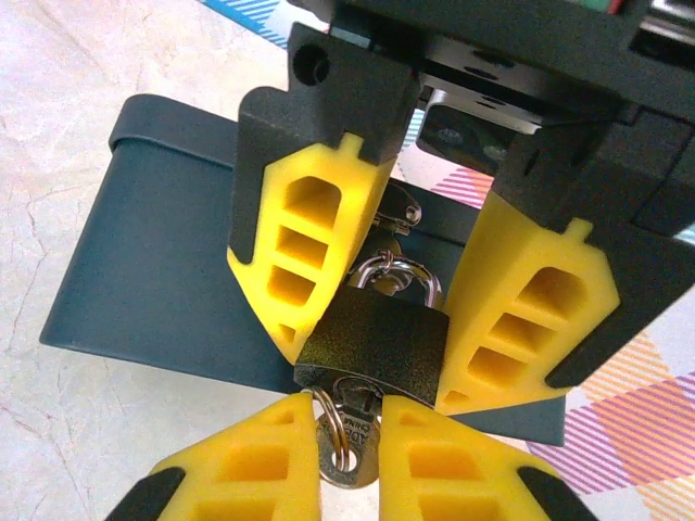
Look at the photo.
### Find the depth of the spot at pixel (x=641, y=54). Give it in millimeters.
56 mm

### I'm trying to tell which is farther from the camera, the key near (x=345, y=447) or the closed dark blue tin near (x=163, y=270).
the closed dark blue tin

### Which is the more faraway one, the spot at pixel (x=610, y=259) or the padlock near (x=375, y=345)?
the padlock near (x=375, y=345)

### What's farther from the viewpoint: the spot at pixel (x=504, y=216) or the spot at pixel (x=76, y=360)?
the spot at pixel (x=76, y=360)

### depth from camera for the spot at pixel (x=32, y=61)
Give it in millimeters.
303 mm

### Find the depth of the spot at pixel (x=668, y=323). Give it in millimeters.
435 mm

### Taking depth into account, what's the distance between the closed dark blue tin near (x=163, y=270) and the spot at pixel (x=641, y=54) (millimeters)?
111 mm

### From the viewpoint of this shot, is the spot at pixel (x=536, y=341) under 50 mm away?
no

